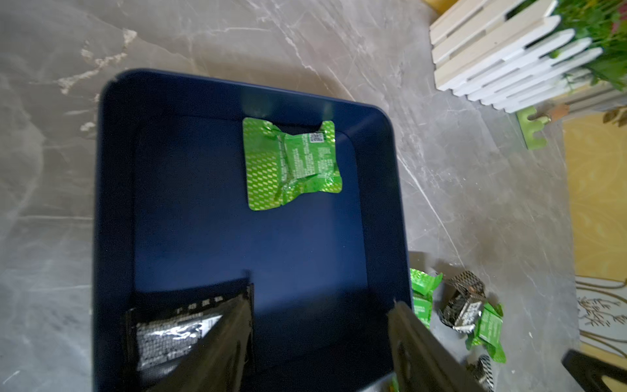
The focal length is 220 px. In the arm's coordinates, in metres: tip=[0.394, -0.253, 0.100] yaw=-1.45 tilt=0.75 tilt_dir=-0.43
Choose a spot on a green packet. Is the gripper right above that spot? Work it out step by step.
Green packet: at (290, 162)
Going straight down, the gripper lands at: (265, 272)
Offset right in the picture ~ 0.014 m
Offset up in the picture ~ 0.084 m
Picture right, in the arm's axes = (cos(yaw), sin(yaw)) = (cos(-1.45), sin(-1.45)) = (0.121, -0.993)
Picture up, in the arm's axes = (-sin(yaw), cos(yaw)) = (0.993, 0.121)
Move = offset right * picture right + offset up * picture up = 0.014 * (0.121, -0.993) + 0.084 * (0.993, 0.121) = (0.085, -0.004) m
Target = tip + move = (0.394, -0.253) + (0.085, -0.004) = (0.479, -0.257) m
Length of the move = sqrt(0.085**2 + (-0.004)**2) = 0.085 m
Lined up (within 0.02 m)? 0.085 >= 0.02, so no
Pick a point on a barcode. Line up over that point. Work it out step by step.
Barcode: at (316, 138)
Going straight down, the gripper lands at: (265, 272)
Offset right in the picture ~ 0.038 m
Offset up in the picture ~ 0.107 m
Picture right, in the arm's axes = (cos(yaw), sin(yaw)) = (cos(-1.45), sin(-1.45)) = (0.121, -0.993)
Picture up, in the arm's axes = (-sin(yaw), cos(yaw)) = (0.993, 0.121)
Move = offset right * picture right + offset up * picture up = 0.038 * (0.121, -0.993) + 0.107 * (0.993, 0.121) = (0.111, -0.025) m
Target = tip + move = (0.394, -0.253) + (0.111, -0.025) = (0.505, -0.278) m
Length of the move = sqrt(0.111**2 + (-0.025)**2) = 0.114 m
Lined up before the move (within 0.02 m)? 0.114 >= 0.02, so no
